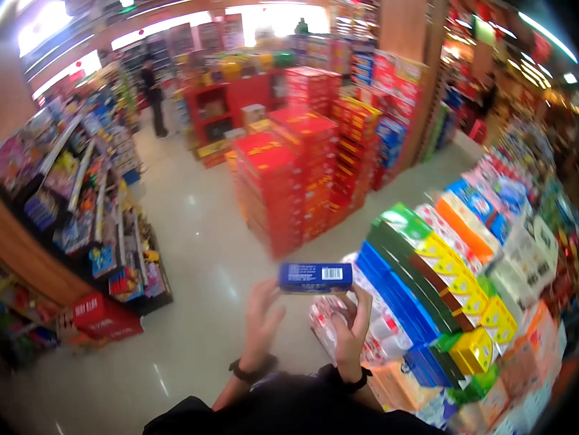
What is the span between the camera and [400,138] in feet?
6.28

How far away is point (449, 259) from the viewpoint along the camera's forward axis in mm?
463

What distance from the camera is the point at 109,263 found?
3.254 ft

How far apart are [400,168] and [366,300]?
2576 millimetres

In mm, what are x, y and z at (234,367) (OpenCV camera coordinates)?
(-102, 295, 354)

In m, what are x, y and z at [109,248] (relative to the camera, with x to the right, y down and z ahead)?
(-1.128, 0.203, 1.046)

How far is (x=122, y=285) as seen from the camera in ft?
3.62

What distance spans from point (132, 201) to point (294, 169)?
1.75 metres

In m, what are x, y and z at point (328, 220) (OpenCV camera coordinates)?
(0.342, 0.023, 1.925)

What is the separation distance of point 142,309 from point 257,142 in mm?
1551

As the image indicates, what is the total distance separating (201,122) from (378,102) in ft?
6.28

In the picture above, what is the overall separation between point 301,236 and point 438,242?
4.351 ft

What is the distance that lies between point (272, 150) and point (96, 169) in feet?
4.26

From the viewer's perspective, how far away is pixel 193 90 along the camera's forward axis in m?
1.99

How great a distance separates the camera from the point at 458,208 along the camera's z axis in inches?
38.24

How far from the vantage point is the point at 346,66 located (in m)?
3.24

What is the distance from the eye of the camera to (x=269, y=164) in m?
1.19

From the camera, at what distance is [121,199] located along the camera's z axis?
145.5 cm
